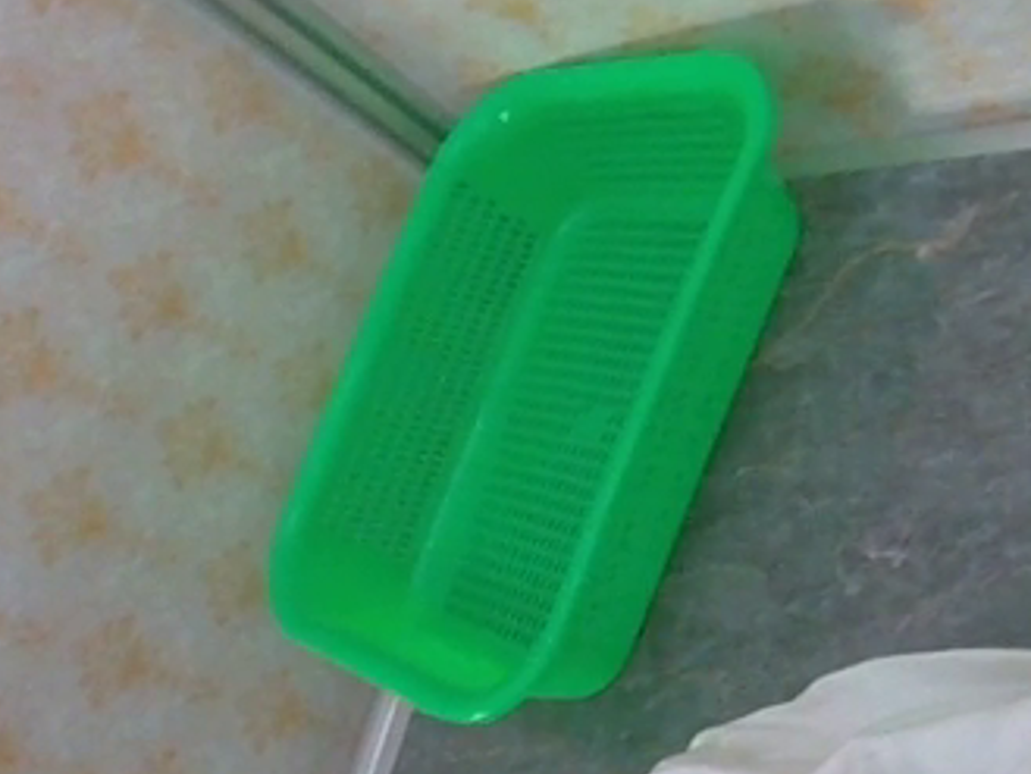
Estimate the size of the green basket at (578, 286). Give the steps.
Real size ~ 37.1 cm
Edge pixels: (409, 701), (670, 56)
Size in the image = sqrt((670 - 409)**2 + (701 - 56)**2) = 696 px
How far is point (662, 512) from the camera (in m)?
0.639
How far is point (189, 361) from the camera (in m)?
0.762
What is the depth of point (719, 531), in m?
0.655
